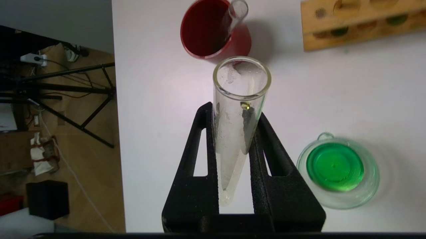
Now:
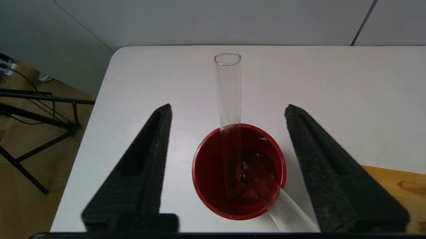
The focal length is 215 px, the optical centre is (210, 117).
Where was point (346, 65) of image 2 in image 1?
out of view
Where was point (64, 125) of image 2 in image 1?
[103, 91]
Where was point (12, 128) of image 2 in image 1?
[67, 107]
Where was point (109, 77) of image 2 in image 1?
[116, 16]
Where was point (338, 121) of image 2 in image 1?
out of view
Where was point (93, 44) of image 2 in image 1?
out of view
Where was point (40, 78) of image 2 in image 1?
[68, 59]
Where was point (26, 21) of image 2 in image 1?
out of view
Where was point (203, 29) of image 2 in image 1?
out of view
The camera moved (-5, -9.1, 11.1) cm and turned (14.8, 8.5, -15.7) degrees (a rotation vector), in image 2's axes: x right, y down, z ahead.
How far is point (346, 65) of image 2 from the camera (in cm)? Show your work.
Same point in image 1: out of view, so can't triangulate
Depth ≈ 28.2 cm
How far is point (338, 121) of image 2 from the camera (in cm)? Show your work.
Same point in image 1: out of view, so can't triangulate
Depth ≈ 26.4 cm
